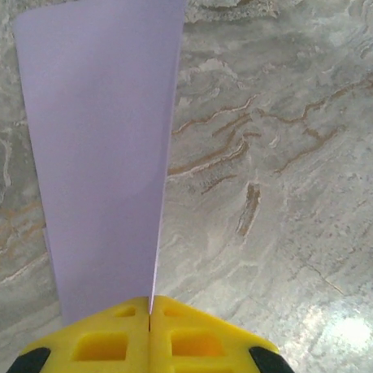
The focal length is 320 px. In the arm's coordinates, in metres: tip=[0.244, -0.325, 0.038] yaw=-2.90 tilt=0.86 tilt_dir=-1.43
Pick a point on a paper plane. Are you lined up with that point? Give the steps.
Paper plane: at (102, 162)
Where the gripper would land if it went straight down: (140, 318)
Gap right in the picture ≈ -0.016 m
Gap up in the picture ≈ 0.060 m
Picture right, in the arm's axes = (cos(yaw), sin(yaw)) = (cos(-2.90), sin(-2.90)) = (-0.971, -0.239)
Picture up, in the arm's axes = (-sin(yaw), cos(yaw)) = (0.239, -0.971)
Move = gap right × picture right + gap up × picture up = -0.016 × (-0.971, -0.239) + 0.060 × (0.239, -0.971) = (0.030, -0.054) m
Target = tip + move = (0.244, -0.325) + (0.030, -0.054) = (0.274, -0.379) m
Length of the move = √(0.030² + (-0.054)²) = 0.062 m
Lined up (within 0.02 m)? 0.062 ≥ 0.02, so no
